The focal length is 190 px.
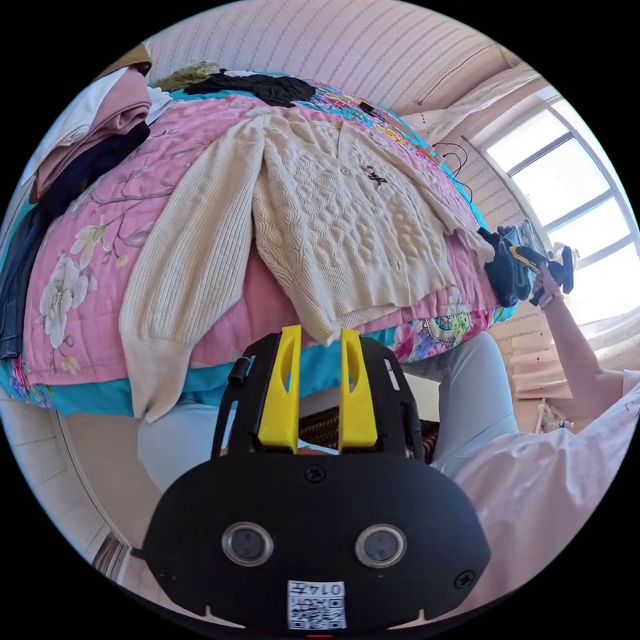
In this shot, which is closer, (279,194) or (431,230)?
(279,194)

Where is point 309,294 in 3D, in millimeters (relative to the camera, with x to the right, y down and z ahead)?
(-14, -37, 208)

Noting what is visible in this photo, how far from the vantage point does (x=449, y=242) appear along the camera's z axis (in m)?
0.446

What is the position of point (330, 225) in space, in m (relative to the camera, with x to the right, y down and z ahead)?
(0.012, -0.156, 0.265)

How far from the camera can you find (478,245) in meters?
0.481

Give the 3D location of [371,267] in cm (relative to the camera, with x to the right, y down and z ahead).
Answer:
(7.6, -9.2, 27.8)

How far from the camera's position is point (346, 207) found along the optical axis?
0.299 m

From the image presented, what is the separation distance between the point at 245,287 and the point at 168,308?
9.8 cm

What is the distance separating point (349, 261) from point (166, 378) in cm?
28.8

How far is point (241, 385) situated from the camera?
0.256 ft

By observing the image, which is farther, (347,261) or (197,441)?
(347,261)

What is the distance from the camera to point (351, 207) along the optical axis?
30.4cm

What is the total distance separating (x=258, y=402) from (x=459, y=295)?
523mm

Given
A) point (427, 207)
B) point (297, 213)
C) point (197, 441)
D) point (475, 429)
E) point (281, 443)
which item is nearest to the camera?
point (281, 443)

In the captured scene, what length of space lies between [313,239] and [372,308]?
132mm

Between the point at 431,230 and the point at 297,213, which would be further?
the point at 431,230

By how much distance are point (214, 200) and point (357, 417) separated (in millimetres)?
309

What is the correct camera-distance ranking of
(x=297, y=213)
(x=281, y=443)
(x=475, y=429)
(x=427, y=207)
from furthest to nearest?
(x=427, y=207), (x=475, y=429), (x=297, y=213), (x=281, y=443)

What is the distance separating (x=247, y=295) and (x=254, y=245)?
70mm

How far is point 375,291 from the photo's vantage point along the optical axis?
27.4 centimetres

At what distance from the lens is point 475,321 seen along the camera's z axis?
46.9 centimetres

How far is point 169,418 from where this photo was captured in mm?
177

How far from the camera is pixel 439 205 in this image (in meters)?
0.433
